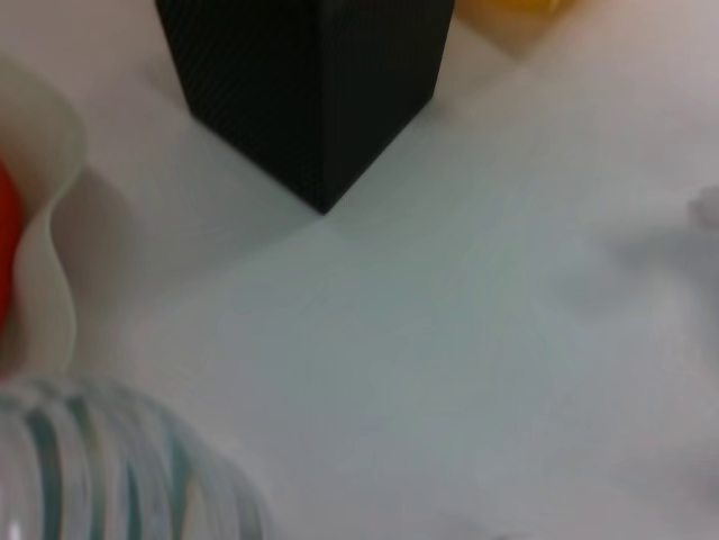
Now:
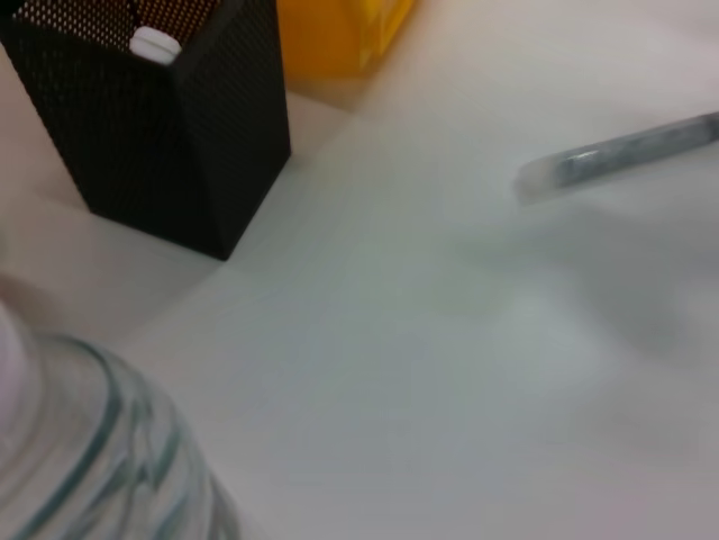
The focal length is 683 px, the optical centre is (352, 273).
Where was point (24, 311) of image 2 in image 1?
[97, 213]
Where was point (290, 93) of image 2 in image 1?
[455, 20]
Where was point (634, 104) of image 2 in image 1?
out of view
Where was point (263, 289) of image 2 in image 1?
[360, 259]
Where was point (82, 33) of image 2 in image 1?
out of view
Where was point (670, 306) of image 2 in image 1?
out of view
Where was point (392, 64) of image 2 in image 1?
[585, 7]
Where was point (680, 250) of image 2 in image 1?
out of view
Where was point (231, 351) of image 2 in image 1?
[307, 324]
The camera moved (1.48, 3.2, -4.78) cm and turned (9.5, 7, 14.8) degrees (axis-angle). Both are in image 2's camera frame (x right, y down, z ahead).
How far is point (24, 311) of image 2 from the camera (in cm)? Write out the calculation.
Same point in image 1: (97, 213)
Lens distortion: small
Without the rotation = (97, 213) rotated by (-9.5, -7, -14.8) degrees = (3, 408)
Disparity in y = 408 - 311 = 97 px
Pixels from centre = 408 - 273 = 135 px
Depth = (focal length × move down - pixels from centre × move ahead) / disparity = (683 × 3.2 - 135 × (-4.78)) / 97 = (2185.6 - (-645.3)) / 97 = 2830.9 / 97 = 29.2 cm
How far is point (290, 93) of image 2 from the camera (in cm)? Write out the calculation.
Same point in image 1: (455, 20)
Lens distortion: small
Without the rotation = (455, 20) rotated by (-9.5, -7, -14.8) degrees = (319, 136)
Disparity in y = 136 - 93 = 43 px
Pixels from centre = 136 - 273 = -137 px
Depth = (focal length × move down - pixels from centre × move ahead) / disparity = (683 × 3.2 - (-137) × (-4.78)) / 43 = (2185.6 - 654.86) / 43 = 1530.74 / 43 = 35.6 cm
